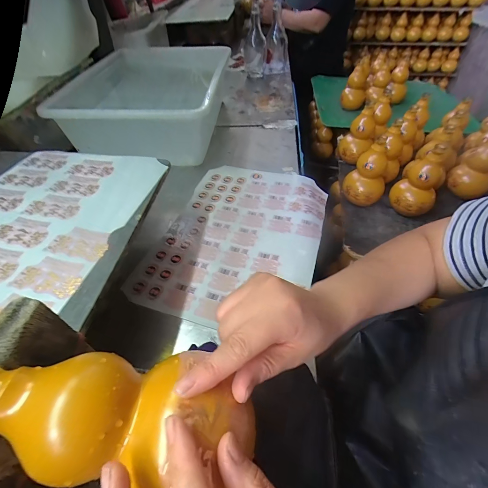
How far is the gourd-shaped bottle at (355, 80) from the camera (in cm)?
110.9
